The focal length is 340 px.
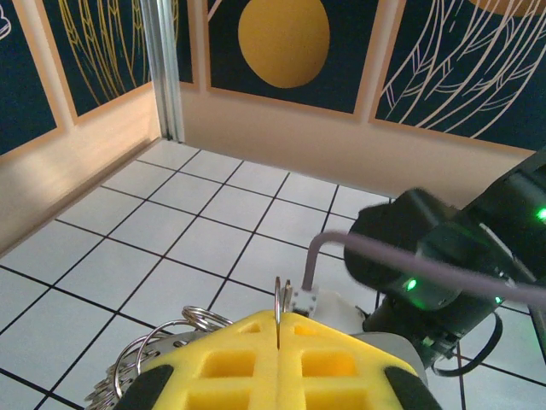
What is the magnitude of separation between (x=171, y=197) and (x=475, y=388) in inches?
19.94

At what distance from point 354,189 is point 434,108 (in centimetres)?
20.2

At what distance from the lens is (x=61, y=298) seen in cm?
41.8

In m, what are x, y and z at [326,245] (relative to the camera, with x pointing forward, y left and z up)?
(0.527, -0.086, -0.060)

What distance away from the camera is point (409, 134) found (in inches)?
25.39

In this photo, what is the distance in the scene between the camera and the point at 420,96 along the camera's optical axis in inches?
23.72

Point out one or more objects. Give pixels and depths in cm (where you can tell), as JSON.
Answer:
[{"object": "green light", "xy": [409, 284], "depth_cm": 20.1}, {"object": "thin purple cable", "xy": [358, 244]}]

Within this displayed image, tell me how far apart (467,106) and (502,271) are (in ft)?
1.572

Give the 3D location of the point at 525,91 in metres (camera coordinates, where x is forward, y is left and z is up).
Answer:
(0.546, -0.416, 0.188)

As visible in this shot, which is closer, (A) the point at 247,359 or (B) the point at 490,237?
(A) the point at 247,359

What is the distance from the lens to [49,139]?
52.1 cm

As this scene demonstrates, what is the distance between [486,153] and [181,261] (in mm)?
572

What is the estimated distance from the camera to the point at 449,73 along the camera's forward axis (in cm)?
56.6

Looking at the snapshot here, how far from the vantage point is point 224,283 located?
456mm

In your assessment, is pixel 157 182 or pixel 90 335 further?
pixel 157 182

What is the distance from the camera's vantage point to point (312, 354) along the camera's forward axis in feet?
0.234

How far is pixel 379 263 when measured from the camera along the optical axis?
0.697ft

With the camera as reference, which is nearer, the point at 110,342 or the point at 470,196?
the point at 110,342
